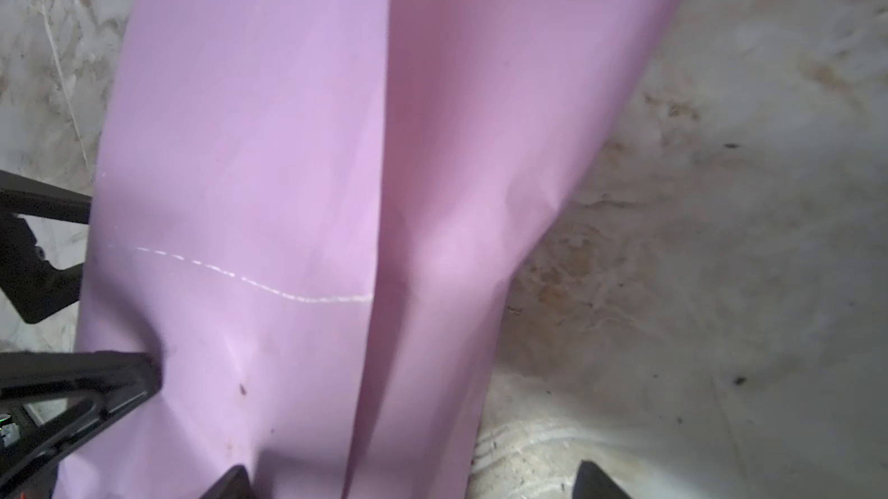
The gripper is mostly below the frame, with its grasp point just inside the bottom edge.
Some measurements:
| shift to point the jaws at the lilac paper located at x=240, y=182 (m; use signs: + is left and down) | [+0.035, -0.067] |
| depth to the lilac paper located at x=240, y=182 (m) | 0.079 |
